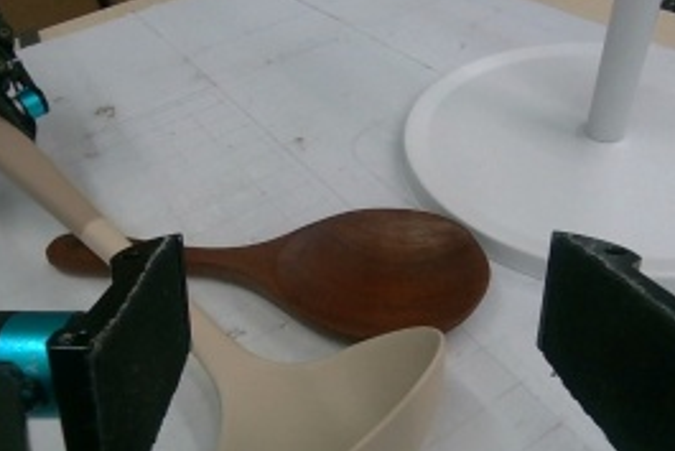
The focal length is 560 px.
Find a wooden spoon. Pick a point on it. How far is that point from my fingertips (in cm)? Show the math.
Where the fingertips would meet: pixel (352, 281), depth ≈ 11.2 cm
Wooden spoon: pixel (378, 271), depth ≈ 24.2 cm
Ahead = object depth - fingertip depth = 24.2 - 11.2 = 13.0 cm
Right of the fingertips ≈ 2.1 cm
Down from the fingertips ≈ 0.3 cm
Distance = sqrt(ahead^2 + right^2 + down^2) = sqrt(13.0^2 + 2.1^2 + 0.3^2) = 13.2 cm
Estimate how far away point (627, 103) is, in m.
0.270
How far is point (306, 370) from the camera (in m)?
0.209
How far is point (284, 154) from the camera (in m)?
0.331
